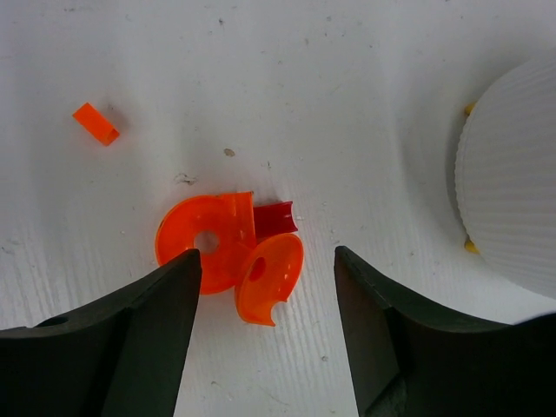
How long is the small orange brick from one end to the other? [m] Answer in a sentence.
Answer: I'd guess 0.021 m.
